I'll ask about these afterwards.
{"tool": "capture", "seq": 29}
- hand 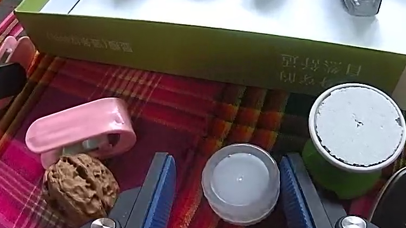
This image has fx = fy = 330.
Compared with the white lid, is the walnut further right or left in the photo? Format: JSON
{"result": "left"}

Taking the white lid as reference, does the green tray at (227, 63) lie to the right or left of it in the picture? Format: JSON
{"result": "left"}

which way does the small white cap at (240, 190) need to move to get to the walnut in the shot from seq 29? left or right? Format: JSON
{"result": "left"}

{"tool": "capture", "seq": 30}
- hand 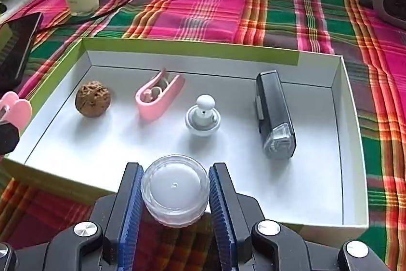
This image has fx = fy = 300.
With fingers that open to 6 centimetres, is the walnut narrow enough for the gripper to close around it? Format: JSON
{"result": true}

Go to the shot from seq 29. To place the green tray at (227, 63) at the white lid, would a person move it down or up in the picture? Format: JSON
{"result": "down"}

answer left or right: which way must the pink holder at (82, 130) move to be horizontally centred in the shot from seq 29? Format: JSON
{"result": "right"}

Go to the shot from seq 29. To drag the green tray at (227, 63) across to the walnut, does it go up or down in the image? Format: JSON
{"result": "down"}

